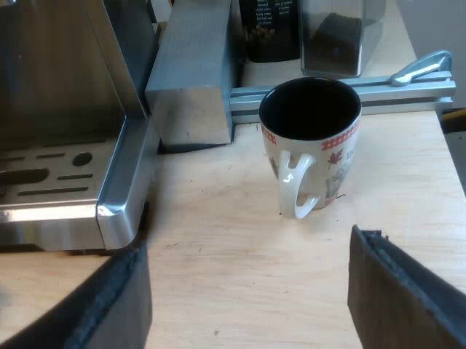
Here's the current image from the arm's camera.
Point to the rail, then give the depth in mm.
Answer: <400, 92>, 475 millimetres
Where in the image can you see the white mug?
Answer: <312, 141>
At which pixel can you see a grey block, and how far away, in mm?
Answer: <191, 73>, 461 millimetres
